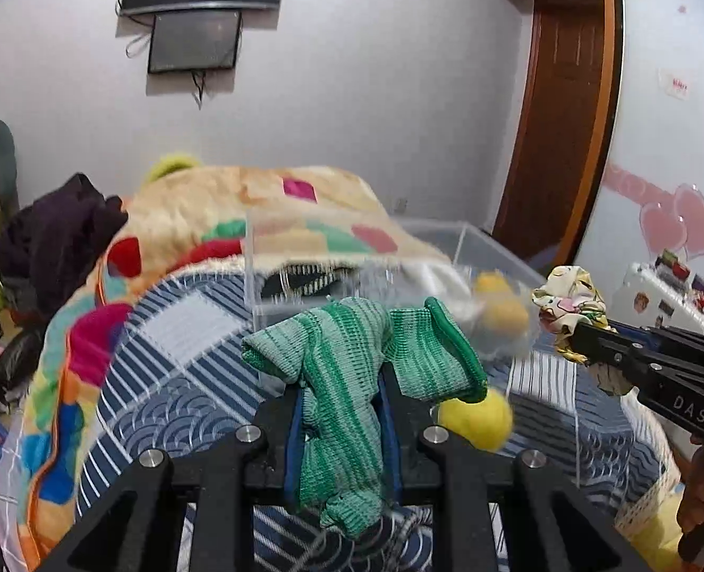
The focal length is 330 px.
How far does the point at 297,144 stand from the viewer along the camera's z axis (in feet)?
4.918

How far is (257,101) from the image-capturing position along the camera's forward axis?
1.295m

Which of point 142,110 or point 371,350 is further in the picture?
point 142,110

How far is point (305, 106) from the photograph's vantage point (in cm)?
140.5

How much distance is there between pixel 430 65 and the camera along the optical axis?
151.9 centimetres

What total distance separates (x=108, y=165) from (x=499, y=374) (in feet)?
5.392

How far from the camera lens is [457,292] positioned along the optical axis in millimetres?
282

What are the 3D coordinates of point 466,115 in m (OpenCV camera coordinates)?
(0.738, -1.095, 1.798)

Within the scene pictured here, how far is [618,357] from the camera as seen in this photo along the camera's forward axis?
5.36 inches

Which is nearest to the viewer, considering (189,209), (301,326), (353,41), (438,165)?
(301,326)

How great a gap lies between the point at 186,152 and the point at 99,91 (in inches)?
22.18

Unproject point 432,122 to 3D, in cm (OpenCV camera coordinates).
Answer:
(48.8, -97.7, 173.4)

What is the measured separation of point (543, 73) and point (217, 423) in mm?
2491

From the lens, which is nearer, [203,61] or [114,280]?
[114,280]

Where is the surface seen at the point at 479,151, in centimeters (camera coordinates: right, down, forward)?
(88.7, -93.3, 199.3)

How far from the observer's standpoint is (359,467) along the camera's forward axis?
0.088m

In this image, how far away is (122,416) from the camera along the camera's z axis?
16.2cm

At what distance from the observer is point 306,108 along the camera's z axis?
1410 millimetres

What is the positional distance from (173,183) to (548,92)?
2225 millimetres

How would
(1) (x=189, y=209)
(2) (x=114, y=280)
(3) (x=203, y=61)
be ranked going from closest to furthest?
1. (2) (x=114, y=280)
2. (1) (x=189, y=209)
3. (3) (x=203, y=61)

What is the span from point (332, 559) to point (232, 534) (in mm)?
120

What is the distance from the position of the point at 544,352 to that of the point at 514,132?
2.239 metres

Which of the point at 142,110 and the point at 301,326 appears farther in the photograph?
the point at 142,110
